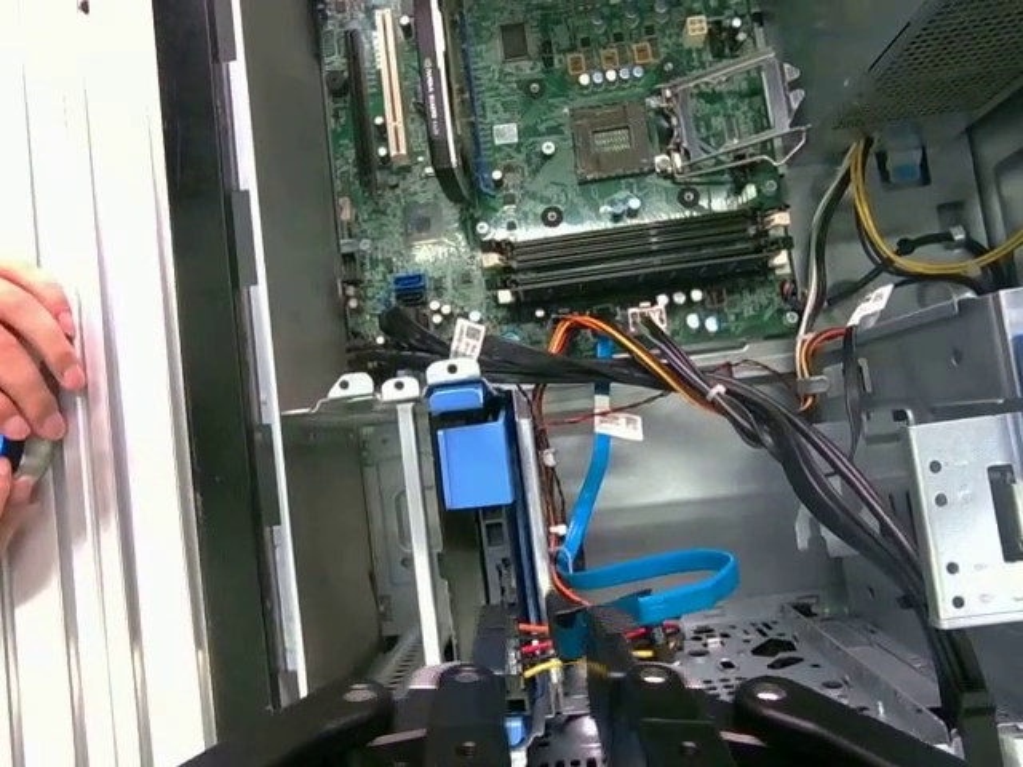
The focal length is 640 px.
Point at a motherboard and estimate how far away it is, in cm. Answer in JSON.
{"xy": [549, 158], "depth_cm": 35.5}
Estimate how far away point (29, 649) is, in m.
0.38
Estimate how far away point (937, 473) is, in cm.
18.9
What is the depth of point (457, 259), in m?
0.35
